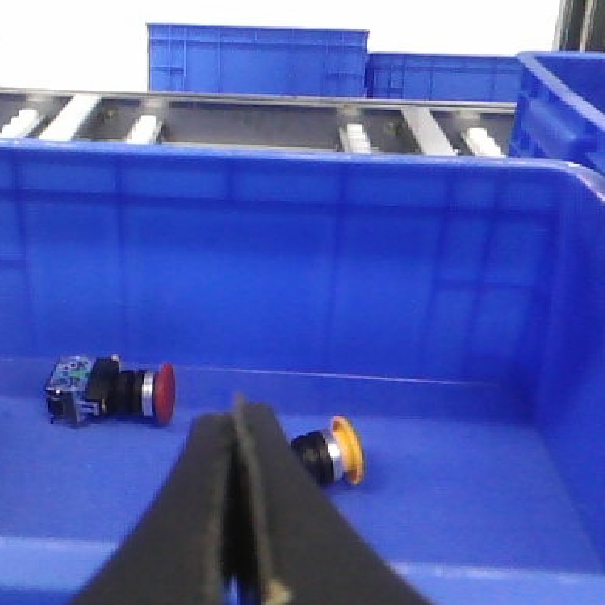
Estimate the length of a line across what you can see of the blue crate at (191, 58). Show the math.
True size ~ 41.8 cm
Edge pixels: (149, 57), (364, 64)
Apparent size = sqrt((364 - 149)**2 + (64 - 57)**2) = 215 px
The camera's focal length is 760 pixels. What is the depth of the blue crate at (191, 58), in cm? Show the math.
Depth = focal length * true size / apparent size = 760 * 41.8 / 215 = 147.8 cm
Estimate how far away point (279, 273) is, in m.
0.495
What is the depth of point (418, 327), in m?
0.507
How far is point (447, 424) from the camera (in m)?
0.487
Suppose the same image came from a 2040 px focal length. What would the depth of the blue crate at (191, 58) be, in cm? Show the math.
Depth = focal length * true size / apparent size = 2040 * 41.8 / 215 = 396.6 cm
